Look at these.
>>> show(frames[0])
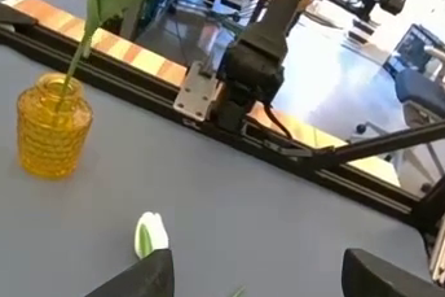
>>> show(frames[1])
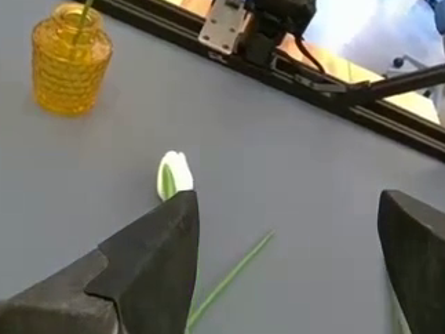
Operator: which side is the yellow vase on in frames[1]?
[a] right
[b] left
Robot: [b] left
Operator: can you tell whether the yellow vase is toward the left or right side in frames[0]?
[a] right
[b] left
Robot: [b] left
